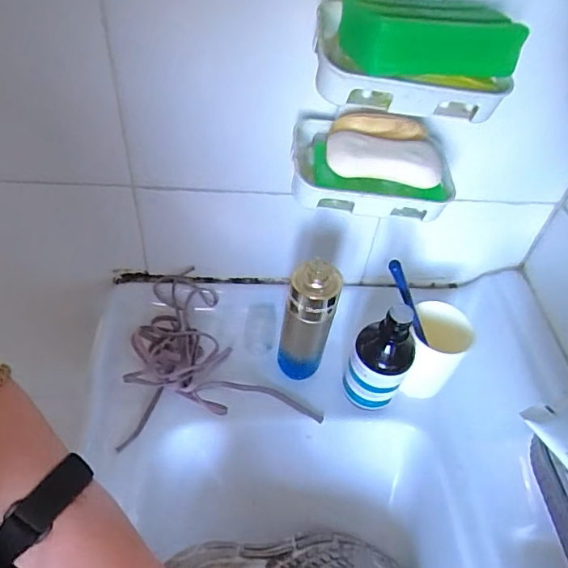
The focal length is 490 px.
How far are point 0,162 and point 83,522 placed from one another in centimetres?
33.4

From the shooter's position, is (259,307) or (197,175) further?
(259,307)

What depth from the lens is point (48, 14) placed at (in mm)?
380

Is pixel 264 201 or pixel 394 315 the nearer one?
pixel 394 315

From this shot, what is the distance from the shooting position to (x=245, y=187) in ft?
1.57

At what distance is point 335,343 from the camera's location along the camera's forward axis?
593 millimetres

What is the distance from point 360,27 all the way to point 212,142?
17.8cm

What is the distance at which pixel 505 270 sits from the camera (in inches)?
22.21

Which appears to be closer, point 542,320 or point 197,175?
point 197,175

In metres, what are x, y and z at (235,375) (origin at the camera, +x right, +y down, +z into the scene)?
(-0.052, 0.098, 0.530)

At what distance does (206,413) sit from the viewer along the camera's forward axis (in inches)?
19.77

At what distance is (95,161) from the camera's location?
45.6 cm

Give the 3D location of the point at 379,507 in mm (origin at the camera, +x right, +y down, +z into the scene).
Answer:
(100, 234, 518)

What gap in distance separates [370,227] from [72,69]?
1.028 ft

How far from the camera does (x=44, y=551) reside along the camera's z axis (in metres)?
0.30

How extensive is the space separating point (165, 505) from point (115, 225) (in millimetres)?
286

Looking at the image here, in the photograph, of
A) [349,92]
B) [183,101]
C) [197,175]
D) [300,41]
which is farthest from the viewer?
[197,175]

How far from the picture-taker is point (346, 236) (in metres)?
0.53

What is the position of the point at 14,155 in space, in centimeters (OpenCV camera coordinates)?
(-24.9, -11.8, 45.6)

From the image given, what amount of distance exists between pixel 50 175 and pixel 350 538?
0.47 m

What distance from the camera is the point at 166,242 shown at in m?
0.53

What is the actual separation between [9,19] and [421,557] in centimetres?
61.5

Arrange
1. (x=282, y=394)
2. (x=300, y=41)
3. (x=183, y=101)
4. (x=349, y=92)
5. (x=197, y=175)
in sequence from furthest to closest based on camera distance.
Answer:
(x=282, y=394) > (x=197, y=175) > (x=183, y=101) > (x=300, y=41) > (x=349, y=92)
